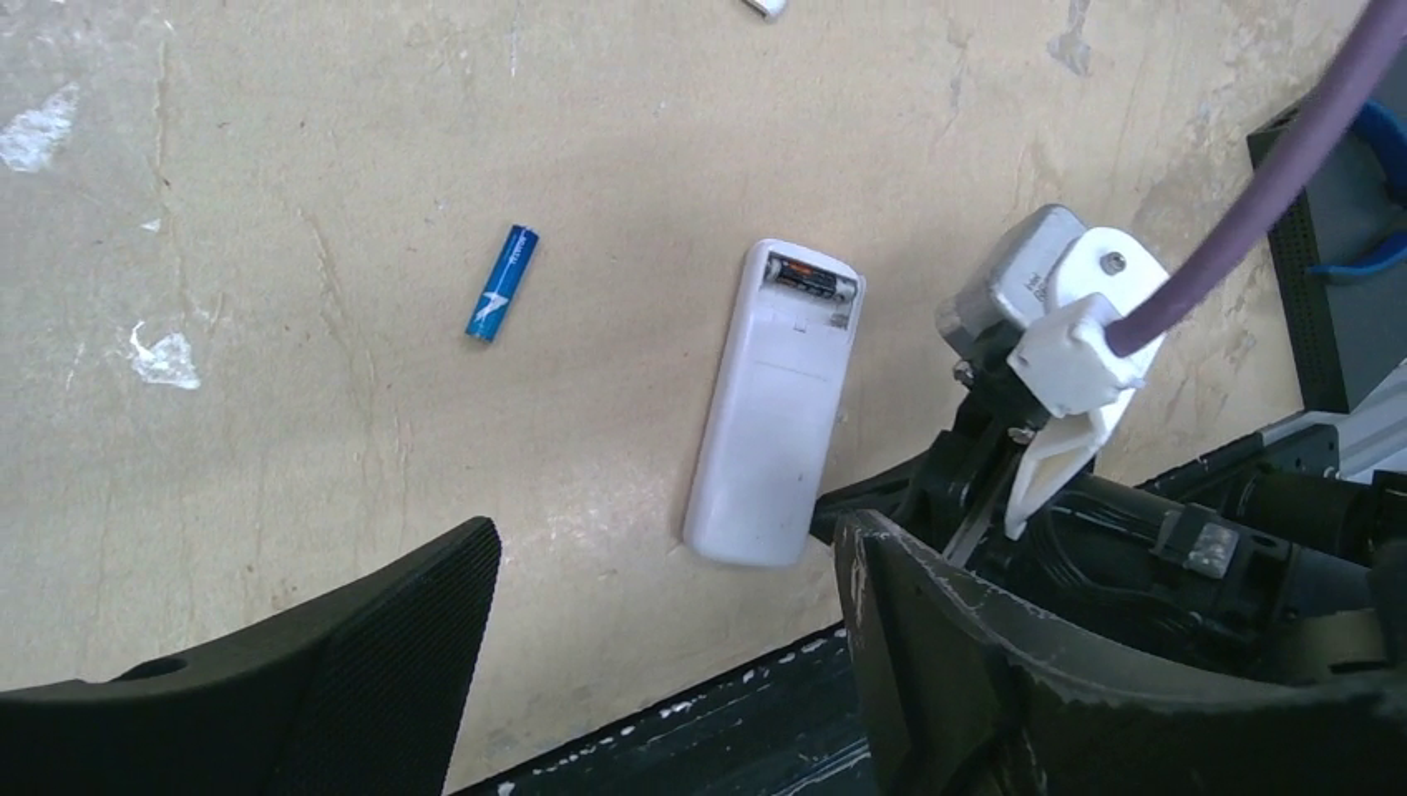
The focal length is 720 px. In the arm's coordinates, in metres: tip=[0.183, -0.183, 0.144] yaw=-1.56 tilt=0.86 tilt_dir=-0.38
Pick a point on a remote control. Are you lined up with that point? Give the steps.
Remote control: pixel (767, 423)
Where the gripper would land if lowered vertically: (547, 445)
Offset right in the image ≈ 0.086 m
Offset up in the image ≈ 0.007 m
Image right, in the arm's axes = (cos(yaw), sin(yaw)) = (cos(-1.56), sin(-1.56)) = (0.011, -1.000)
Image up, in the arm's axes = (-sin(yaw), cos(yaw)) = (1.000, 0.011)
Move = offset right × image right + offset up × image up = 0.086 × (0.011, -1.000) + 0.007 × (1.000, 0.011) = (0.008, -0.086) m
Target = tip + move = (0.183, -0.183) + (0.008, -0.086) = (0.191, -0.269) m
Distance to move = √(0.008² + (-0.086)²) = 0.086 m
Lined up (within 0.02 m)? 0.086 ≥ 0.02, so no
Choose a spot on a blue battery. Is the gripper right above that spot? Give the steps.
Blue battery: pixel (501, 284)
Where the gripper would land if lowered vertically: (547, 445)
Offset right in the image ≈ -0.018 m
Offset up in the image ≈ 0.059 m
Image right, in the arm's axes = (cos(yaw), sin(yaw)) = (cos(-1.56), sin(-1.56)) = (0.011, -1.000)
Image up, in the arm's axes = (-sin(yaw), cos(yaw)) = (1.000, 0.011)
Move = offset right × image right + offset up × image up = -0.018 × (0.011, -1.000) + 0.059 × (1.000, 0.011) = (0.059, 0.019) m
Target = tip + move = (0.183, -0.183) + (0.059, 0.019) = (0.242, -0.164) m
Distance to move = √(0.059² + 0.019²) = 0.062 m
Lined up (within 0.02 m)? 0.062 ≥ 0.02, so no
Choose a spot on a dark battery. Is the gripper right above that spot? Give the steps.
Dark battery: pixel (813, 277)
Where the gripper would land if lowered vertically: (547, 445)
Offset right in the image ≈ 0.105 m
Offset up in the image ≈ 0.067 m
Image right, in the arm's axes = (cos(yaw), sin(yaw)) = (cos(-1.56), sin(-1.56)) = (0.011, -1.000)
Image up, in the arm's axes = (-sin(yaw), cos(yaw)) = (1.000, 0.011)
Move = offset right × image right + offset up × image up = 0.105 × (0.011, -1.000) + 0.067 × (1.000, 0.011) = (0.068, -0.104) m
Target = tip + move = (0.183, -0.183) + (0.068, -0.104) = (0.251, -0.287) m
Distance to move = √(0.068² + (-0.104)²) = 0.124 m
Lined up (within 0.02 m)? 0.124 ≥ 0.02, so no
